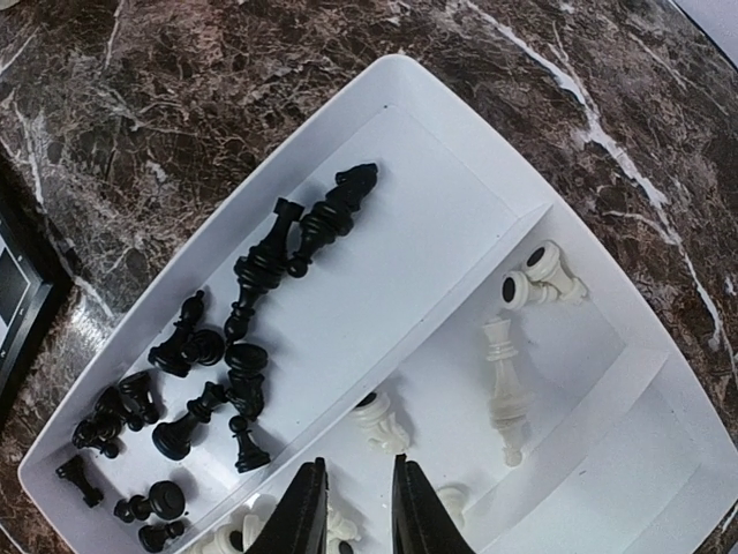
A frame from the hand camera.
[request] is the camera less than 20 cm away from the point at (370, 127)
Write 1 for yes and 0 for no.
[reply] 1
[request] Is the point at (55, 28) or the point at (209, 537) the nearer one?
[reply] point at (209, 537)
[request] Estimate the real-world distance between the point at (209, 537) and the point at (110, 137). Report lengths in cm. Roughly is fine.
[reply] 21
